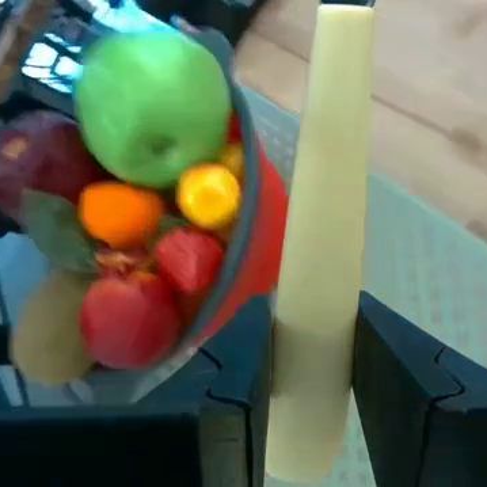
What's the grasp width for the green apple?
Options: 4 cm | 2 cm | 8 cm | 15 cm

8 cm

